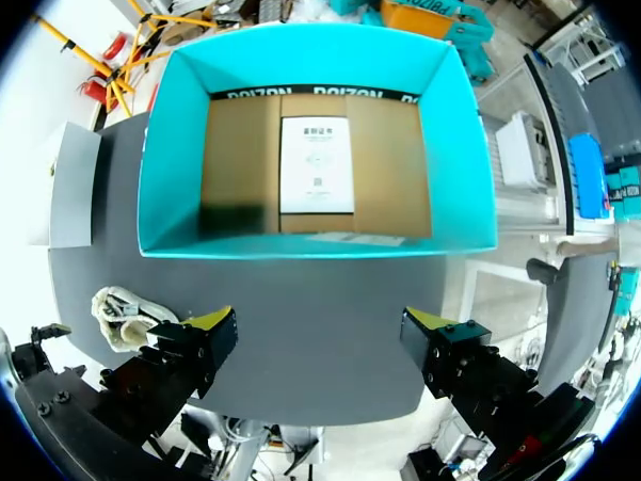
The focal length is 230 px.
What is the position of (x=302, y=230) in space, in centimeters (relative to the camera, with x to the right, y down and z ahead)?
(-2.8, -1.5, 34.7)

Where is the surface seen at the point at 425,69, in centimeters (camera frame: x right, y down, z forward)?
(16.0, -26.0, 24.4)

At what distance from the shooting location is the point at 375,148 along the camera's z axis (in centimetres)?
34.0

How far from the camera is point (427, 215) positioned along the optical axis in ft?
1.13

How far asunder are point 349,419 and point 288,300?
1.022 feet

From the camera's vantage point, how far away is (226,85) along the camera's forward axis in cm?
29.0

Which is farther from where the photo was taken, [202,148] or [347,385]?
[347,385]

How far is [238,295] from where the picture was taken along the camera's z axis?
1.153ft

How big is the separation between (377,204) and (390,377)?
326 mm

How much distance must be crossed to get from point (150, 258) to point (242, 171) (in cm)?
25.2

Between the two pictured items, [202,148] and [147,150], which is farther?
[202,148]

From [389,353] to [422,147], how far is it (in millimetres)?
371

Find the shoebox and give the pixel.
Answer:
(314, 242)

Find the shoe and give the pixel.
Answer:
(123, 310)

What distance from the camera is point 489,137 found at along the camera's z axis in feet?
3.23

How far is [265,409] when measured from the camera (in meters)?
0.36

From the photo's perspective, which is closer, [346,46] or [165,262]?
[346,46]

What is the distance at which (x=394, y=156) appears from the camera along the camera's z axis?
340 mm

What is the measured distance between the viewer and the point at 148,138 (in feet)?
0.62
